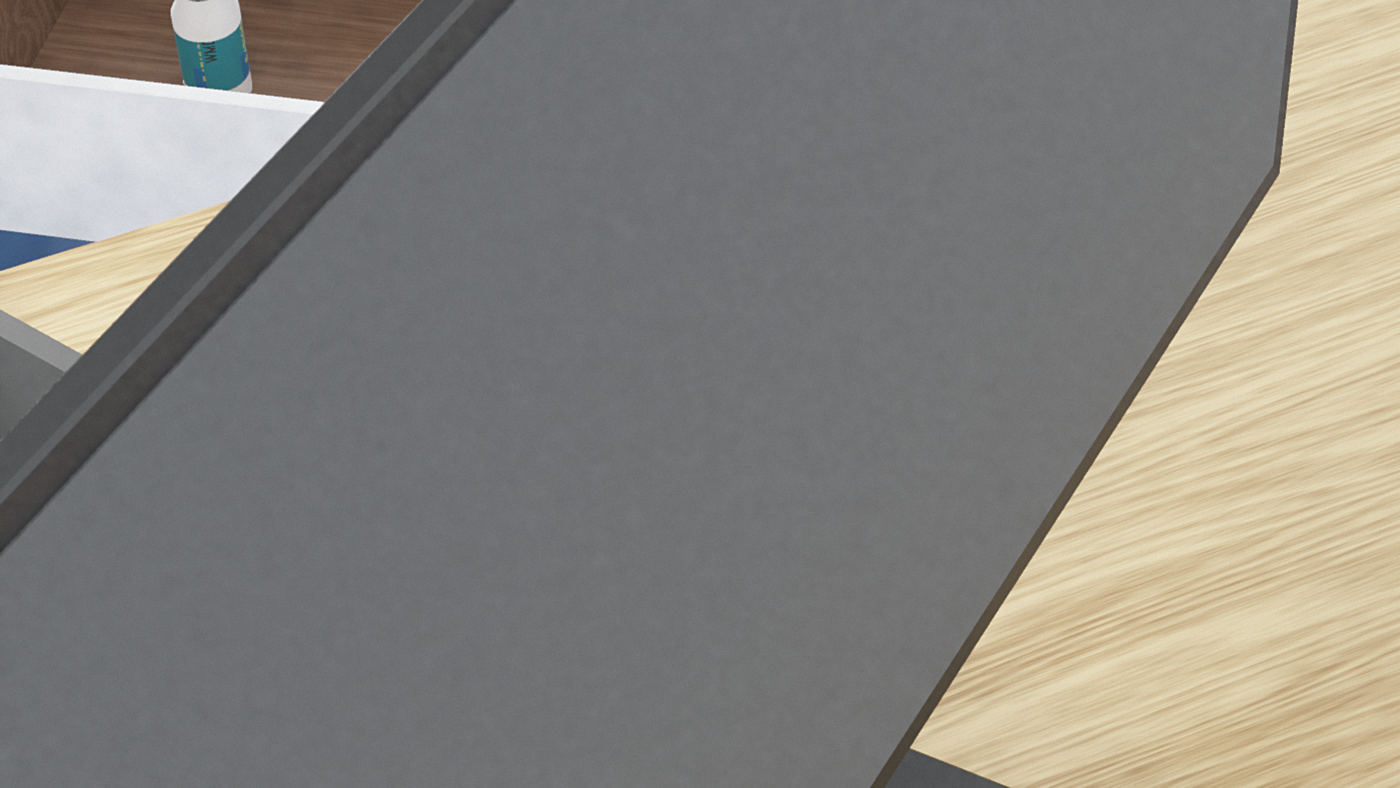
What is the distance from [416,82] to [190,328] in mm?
65

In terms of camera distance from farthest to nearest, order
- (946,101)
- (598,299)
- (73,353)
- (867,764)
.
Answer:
1. (73,353)
2. (867,764)
3. (946,101)
4. (598,299)

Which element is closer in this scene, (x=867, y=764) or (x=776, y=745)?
(x=776, y=745)

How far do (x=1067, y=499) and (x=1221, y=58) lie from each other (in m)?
0.136

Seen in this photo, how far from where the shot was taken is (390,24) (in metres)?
2.408

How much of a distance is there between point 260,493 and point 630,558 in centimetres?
16.3

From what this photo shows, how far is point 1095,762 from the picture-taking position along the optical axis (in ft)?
3.482

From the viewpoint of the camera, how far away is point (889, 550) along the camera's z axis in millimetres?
857

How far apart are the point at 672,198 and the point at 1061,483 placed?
13.45 inches

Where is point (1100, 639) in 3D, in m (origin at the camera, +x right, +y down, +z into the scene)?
(0.130, 0.079, 1.097)

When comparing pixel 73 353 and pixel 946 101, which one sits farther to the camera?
pixel 73 353

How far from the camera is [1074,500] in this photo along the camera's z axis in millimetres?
1142

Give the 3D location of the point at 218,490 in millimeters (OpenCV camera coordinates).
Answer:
(-77, 15, 539)

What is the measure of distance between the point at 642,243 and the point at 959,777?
1.399 feet

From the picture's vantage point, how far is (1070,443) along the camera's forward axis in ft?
3.197

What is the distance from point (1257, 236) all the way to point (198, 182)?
3.612 ft

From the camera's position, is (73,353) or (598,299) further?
(73,353)

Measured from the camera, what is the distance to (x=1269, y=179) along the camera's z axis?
3.561 ft

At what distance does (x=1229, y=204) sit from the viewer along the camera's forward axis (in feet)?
3.439

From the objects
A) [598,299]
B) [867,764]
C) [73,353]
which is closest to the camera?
[598,299]

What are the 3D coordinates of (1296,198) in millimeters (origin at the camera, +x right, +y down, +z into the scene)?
(219, -72, 1246)

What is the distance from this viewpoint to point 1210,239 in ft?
3.417

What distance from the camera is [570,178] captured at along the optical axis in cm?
61.8
